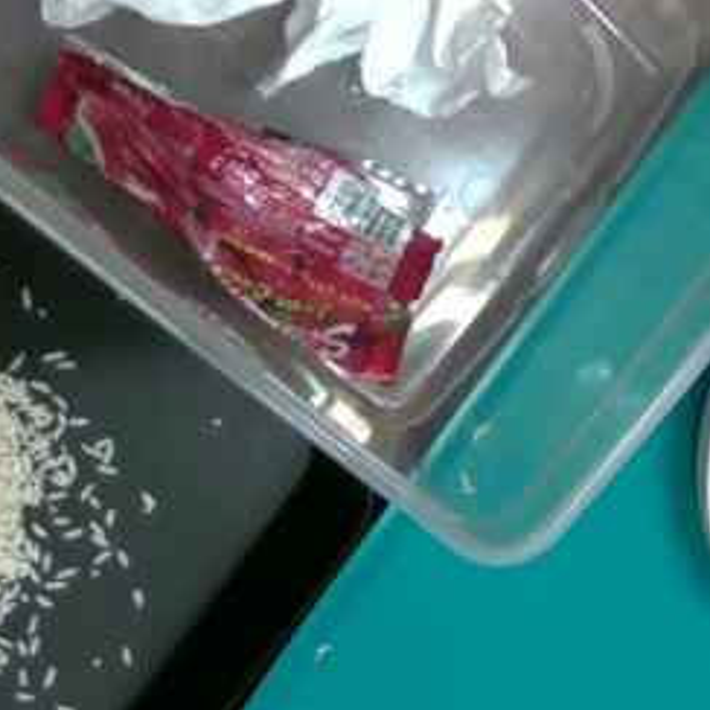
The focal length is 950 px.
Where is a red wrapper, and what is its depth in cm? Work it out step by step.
Location: (295, 219)
Endpoints: (46, 100), (414, 298)
Size in pixels = sqrt((414 - 46)^2 + (298 - 100)^2) = 418 px
Actual size: about 12.9 cm
Depth = focal length * actual size / size in pixels = 950 * 12.9 / 418 = 29.3 cm
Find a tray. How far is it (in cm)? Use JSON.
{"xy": [618, 656], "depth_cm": 35.9}
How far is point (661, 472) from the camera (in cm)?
35.9
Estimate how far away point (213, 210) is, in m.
0.29
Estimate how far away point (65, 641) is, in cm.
31.1
